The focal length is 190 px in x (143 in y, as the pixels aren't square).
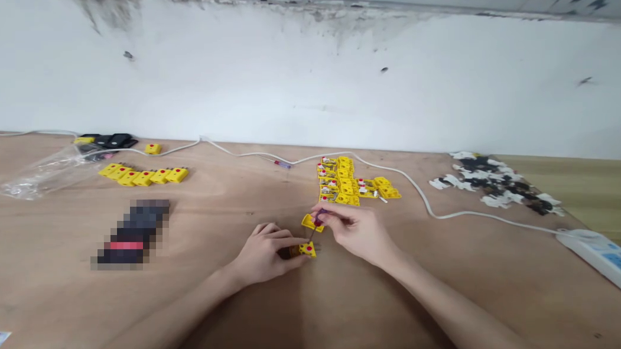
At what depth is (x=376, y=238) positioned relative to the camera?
271 millimetres

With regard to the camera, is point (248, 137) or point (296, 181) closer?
point (296, 181)

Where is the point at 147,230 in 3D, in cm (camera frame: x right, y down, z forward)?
(-36.0, 16.3, 37.5)

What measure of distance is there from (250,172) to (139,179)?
0.933ft

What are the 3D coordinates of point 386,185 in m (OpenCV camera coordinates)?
(0.197, 0.039, 0.530)

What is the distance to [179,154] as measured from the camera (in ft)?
1.765

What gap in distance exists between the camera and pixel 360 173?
0.567 meters

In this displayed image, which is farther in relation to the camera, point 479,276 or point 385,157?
point 385,157

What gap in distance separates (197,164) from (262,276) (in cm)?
42.5

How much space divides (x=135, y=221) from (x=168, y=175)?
163mm

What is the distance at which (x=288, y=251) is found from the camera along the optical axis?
372 mm

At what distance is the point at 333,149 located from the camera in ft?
2.068

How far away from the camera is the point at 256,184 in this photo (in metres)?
0.485

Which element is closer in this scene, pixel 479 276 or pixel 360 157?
pixel 479 276

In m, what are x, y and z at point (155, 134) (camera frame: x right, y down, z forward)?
(-0.519, -0.178, 0.557)

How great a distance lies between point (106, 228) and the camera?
0.317 m

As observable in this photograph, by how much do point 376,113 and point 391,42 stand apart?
7.93 inches

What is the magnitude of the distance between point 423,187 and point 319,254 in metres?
0.378

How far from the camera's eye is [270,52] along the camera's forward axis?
0.373m

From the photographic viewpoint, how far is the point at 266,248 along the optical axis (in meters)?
0.315

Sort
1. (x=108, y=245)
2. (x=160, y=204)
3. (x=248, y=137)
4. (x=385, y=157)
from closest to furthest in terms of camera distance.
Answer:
(x=108, y=245), (x=160, y=204), (x=248, y=137), (x=385, y=157)

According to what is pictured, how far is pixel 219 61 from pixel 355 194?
51.7cm

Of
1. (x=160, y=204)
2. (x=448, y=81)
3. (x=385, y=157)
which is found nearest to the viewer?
(x=160, y=204)
